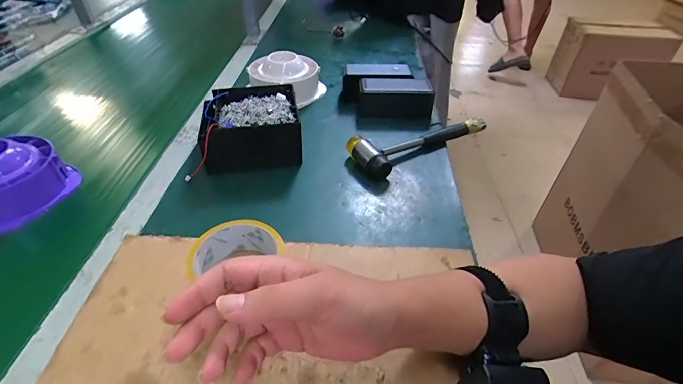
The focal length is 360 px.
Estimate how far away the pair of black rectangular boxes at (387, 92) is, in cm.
66.3
